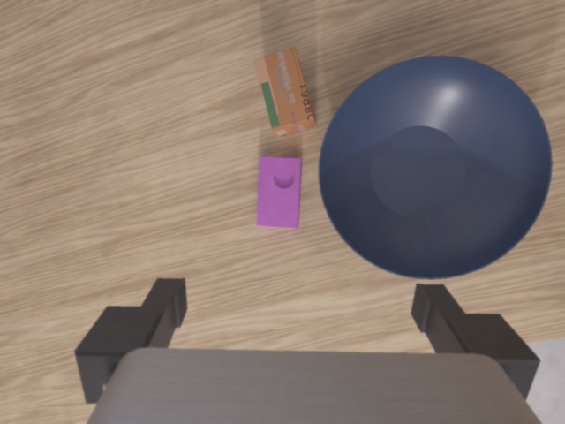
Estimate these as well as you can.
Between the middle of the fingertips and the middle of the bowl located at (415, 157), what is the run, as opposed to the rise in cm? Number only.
10.7
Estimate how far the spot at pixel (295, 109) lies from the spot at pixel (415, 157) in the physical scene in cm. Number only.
12.2
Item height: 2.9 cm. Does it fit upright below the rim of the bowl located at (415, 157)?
Yep.
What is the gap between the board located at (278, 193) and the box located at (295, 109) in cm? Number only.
2.0
